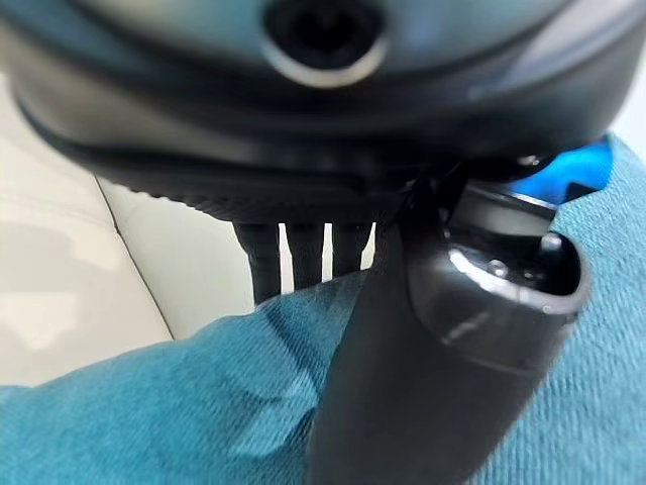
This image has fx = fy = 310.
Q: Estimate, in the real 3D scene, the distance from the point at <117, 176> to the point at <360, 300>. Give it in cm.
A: 6.6 cm
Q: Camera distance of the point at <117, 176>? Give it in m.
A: 0.070 m
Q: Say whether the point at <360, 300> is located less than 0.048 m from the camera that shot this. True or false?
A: False
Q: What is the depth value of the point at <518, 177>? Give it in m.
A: 0.064 m
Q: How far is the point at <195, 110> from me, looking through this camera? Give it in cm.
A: 5.8 cm
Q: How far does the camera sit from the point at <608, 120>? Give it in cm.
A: 6.0 cm
